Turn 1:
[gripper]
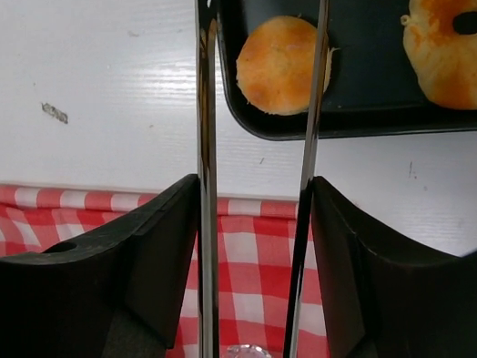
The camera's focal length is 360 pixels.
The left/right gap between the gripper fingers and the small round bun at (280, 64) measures 0.5 inches to the right.
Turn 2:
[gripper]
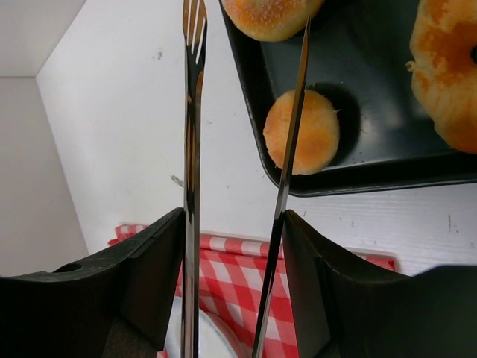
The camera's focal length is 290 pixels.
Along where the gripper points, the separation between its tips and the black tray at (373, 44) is 4.8 inches.
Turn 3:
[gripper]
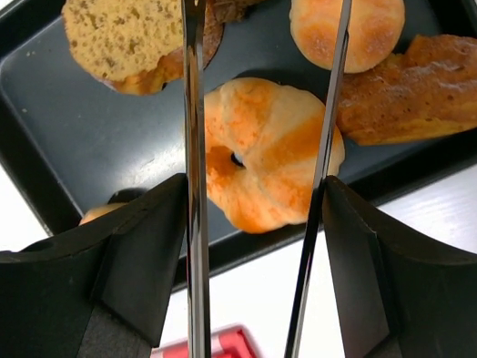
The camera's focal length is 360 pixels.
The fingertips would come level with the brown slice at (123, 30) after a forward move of 4.9 inches.
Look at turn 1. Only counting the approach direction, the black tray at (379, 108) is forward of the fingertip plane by 4.2 inches.
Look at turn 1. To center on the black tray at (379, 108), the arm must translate right.
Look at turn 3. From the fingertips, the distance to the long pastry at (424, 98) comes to 4.4 inches.
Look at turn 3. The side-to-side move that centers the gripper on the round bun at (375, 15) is 2.6 inches to the right.
